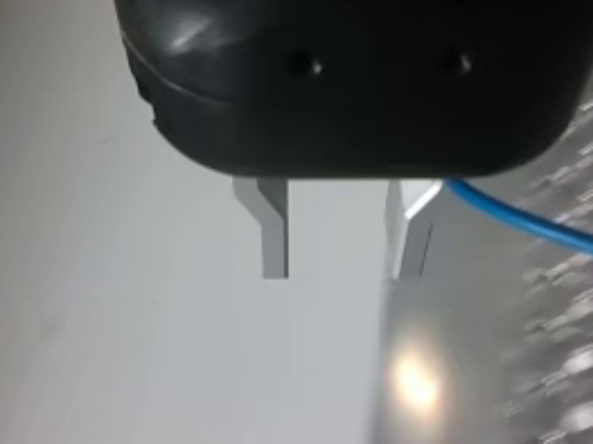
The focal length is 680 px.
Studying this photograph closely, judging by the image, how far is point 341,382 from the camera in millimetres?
265

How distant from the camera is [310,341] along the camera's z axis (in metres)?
0.278

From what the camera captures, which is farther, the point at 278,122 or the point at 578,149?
the point at 578,149

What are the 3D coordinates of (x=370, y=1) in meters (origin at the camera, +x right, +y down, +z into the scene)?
(0.008, -0.024, 0.074)

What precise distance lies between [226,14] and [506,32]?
3.1cm

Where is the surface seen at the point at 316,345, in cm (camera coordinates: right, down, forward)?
(0.8, 5.0, 27.6)

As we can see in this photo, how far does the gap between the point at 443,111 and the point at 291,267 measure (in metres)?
0.216

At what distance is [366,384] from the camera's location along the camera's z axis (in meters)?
0.260

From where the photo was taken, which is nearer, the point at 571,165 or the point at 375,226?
the point at 571,165

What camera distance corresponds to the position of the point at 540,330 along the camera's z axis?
0.792ft

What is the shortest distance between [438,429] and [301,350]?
0.064m

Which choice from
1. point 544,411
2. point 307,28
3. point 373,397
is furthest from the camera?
point 373,397

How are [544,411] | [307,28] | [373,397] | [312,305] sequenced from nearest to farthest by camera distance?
[307,28] → [544,411] → [373,397] → [312,305]

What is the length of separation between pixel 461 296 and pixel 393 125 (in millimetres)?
184

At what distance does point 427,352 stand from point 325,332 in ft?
0.141

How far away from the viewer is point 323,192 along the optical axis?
1.005 feet

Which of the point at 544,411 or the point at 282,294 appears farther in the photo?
the point at 282,294

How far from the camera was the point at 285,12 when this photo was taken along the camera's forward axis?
0.075 m

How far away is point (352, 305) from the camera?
0.277 metres

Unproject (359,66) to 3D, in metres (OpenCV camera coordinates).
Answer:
(0.007, -0.018, 0.080)

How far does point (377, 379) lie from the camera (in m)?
0.259

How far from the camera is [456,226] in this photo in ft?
0.889
